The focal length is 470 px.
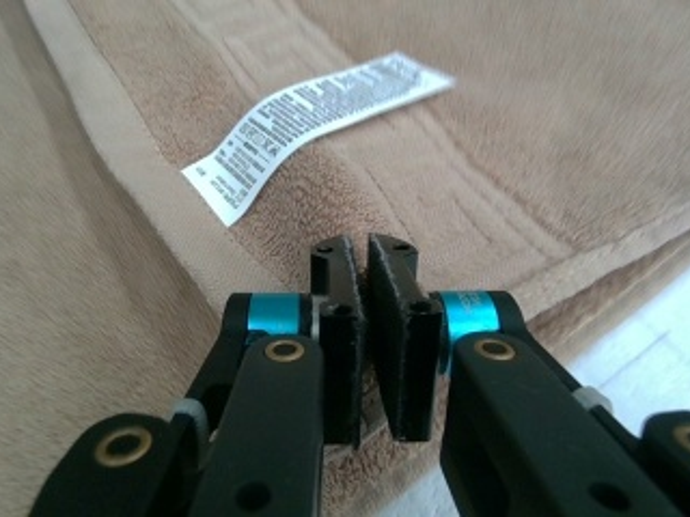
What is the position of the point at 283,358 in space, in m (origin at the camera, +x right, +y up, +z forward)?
(-0.009, -0.015, 0.067)

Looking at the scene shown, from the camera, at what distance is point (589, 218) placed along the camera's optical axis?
5.55 inches

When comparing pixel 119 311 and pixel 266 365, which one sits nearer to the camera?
pixel 266 365

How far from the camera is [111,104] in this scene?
0.17m

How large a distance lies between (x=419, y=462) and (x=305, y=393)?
0.04m

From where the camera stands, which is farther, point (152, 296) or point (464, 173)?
point (464, 173)

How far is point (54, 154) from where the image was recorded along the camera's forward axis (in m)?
0.16

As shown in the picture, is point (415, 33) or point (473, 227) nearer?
point (473, 227)

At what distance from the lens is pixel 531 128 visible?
16.4cm

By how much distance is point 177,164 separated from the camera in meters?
0.16

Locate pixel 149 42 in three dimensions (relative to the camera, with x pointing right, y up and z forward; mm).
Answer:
(-80, 88, 185)

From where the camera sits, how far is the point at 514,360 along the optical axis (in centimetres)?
6.8

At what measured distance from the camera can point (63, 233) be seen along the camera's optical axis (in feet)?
0.47

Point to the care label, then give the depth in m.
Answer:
[311, 123], 0.154 m

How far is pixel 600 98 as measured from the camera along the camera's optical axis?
175 millimetres

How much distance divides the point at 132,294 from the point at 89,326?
2.2cm

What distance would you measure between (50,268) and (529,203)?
0.14m

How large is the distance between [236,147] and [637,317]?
12.9cm
